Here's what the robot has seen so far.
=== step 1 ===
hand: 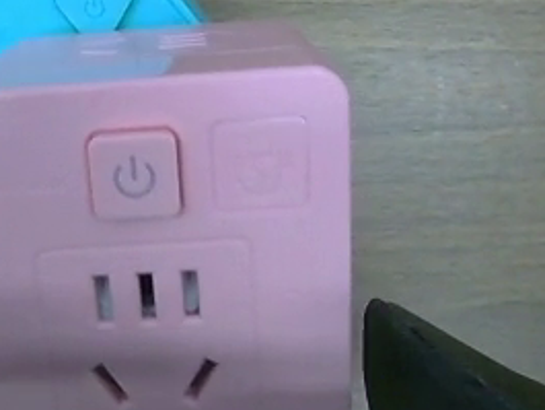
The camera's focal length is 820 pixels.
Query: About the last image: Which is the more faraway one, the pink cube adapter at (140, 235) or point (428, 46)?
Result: point (428, 46)
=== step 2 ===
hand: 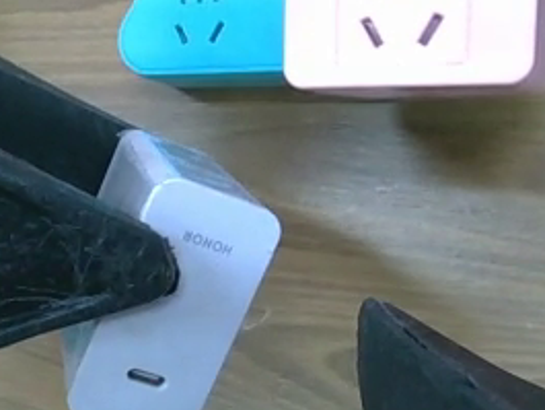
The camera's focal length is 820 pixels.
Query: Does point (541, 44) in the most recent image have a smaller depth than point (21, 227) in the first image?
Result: nope
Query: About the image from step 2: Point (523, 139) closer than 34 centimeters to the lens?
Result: yep
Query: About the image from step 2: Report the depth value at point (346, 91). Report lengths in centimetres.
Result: 21.1 centimeters
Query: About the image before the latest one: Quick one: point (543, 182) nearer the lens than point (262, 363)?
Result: nope
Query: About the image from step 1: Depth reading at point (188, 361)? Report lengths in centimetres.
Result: 12.1 centimeters
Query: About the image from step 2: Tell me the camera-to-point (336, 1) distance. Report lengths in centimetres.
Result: 20.2 centimeters
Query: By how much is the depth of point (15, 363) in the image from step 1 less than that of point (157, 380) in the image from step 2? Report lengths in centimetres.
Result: 5.1 centimeters
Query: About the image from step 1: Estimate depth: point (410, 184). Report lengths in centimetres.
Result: 21.0 centimeters
